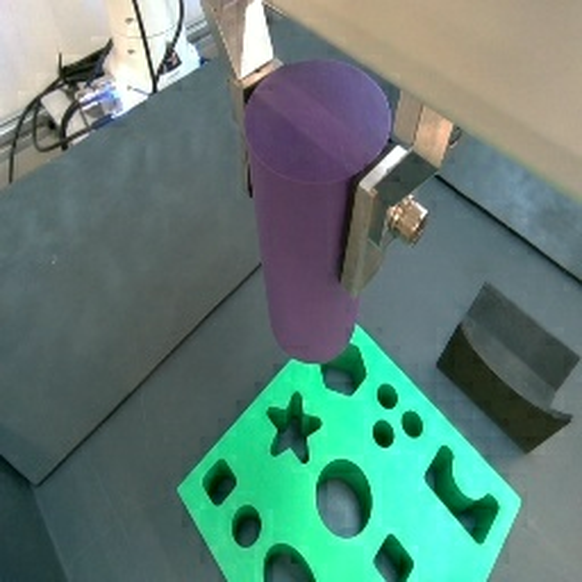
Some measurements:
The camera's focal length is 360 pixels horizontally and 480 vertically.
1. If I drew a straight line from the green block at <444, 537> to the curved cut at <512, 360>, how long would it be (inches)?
8.2 in
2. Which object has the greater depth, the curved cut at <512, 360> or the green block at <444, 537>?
the curved cut
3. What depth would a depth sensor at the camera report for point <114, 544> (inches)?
13.9 in
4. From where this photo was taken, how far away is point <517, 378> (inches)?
16.6 in
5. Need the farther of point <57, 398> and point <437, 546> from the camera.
point <57, 398>
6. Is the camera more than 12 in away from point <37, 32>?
yep
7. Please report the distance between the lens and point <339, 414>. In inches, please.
14.4 in
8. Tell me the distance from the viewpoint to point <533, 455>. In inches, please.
15.5 in
